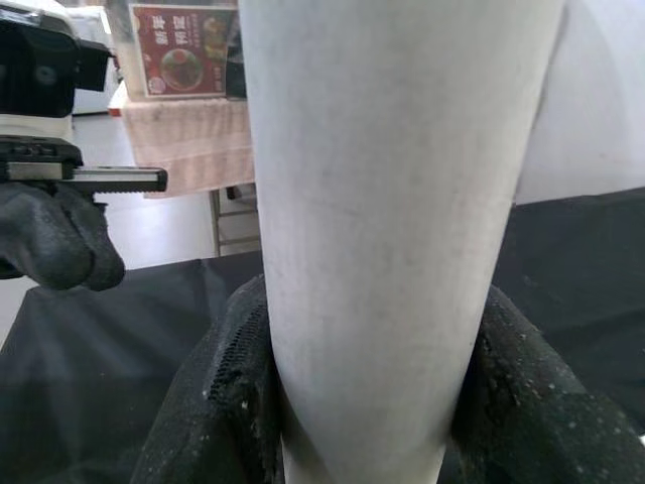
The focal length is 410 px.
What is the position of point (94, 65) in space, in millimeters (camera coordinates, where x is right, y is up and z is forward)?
(-104, 79, 186)

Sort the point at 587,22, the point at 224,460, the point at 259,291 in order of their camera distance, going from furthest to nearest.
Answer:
the point at 587,22 > the point at 259,291 > the point at 224,460

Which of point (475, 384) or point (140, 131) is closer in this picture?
point (475, 384)

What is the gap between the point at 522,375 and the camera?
0.06 m

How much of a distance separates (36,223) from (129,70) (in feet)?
2.23

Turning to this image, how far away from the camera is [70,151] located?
17.9 centimetres

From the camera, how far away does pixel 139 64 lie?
27.83 inches

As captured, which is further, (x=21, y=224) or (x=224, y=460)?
(x=21, y=224)

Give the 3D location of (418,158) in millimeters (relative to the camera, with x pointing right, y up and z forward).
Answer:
(11, 10, 49)

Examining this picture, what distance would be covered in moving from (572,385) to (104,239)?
0.514 ft

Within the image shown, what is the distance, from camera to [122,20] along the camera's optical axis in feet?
2.20

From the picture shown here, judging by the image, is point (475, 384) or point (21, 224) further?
point (21, 224)

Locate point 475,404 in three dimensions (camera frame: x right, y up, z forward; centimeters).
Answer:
(2.5, -2.7, 6.6)

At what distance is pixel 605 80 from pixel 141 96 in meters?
0.79

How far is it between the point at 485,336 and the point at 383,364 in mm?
20

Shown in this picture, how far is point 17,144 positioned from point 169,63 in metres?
0.63

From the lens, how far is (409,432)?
2.52 inches

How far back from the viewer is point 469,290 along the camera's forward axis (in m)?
0.06

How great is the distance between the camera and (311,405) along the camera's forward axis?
6.3 cm

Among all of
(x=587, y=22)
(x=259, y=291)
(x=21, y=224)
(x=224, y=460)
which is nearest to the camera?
(x=224, y=460)

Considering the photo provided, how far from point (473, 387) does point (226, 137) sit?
2.645 feet

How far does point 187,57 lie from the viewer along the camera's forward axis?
72.7 centimetres

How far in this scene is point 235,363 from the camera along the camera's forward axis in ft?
0.20
